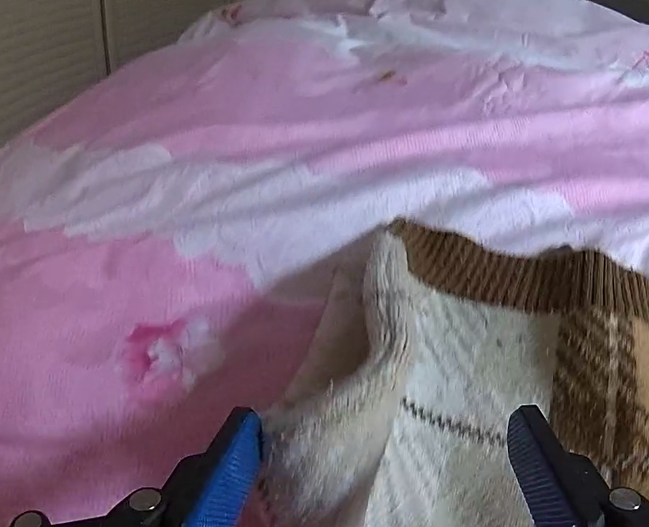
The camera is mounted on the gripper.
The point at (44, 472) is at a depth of 172 mm.
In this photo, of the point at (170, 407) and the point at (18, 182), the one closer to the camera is the point at (170, 407).
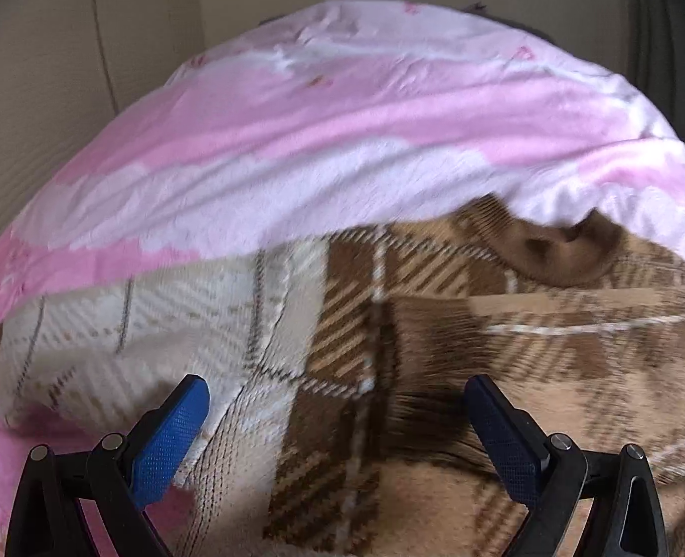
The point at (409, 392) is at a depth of 128 mm.
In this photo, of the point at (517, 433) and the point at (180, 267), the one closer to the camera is the point at (517, 433).
